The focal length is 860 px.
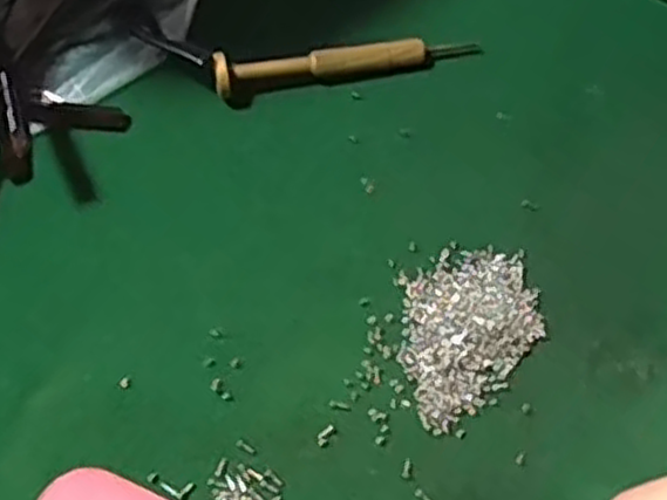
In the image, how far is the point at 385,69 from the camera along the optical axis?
11.89 inches

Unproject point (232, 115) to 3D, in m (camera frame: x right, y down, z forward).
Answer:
(-0.035, -0.047, 0.299)

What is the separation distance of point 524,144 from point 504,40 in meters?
0.04

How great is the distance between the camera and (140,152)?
0.29m

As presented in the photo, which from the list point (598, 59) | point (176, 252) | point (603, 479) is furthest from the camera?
point (598, 59)

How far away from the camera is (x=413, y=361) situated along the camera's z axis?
10.47 inches

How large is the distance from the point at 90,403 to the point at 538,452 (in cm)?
13.5

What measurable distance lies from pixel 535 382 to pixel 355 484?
6.3 cm

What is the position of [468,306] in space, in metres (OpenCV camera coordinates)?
(0.043, 0.018, 0.270)

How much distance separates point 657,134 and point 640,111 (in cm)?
1.0

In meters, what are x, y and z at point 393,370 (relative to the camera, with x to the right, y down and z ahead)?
(0.019, 0.037, 0.266)

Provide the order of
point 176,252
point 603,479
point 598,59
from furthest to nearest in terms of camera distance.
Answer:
point 598,59, point 176,252, point 603,479

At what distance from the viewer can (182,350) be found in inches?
10.59

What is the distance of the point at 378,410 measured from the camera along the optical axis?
262mm

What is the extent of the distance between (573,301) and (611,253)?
22 mm

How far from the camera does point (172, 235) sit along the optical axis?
0.926ft

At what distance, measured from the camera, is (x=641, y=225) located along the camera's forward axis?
0.28 m

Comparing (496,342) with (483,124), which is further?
(483,124)

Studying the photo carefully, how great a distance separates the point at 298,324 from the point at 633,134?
0.14 metres

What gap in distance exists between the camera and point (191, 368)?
10.51 inches

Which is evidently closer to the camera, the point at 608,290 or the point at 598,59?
the point at 608,290

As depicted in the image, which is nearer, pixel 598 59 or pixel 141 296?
pixel 141 296

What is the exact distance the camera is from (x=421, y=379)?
264mm
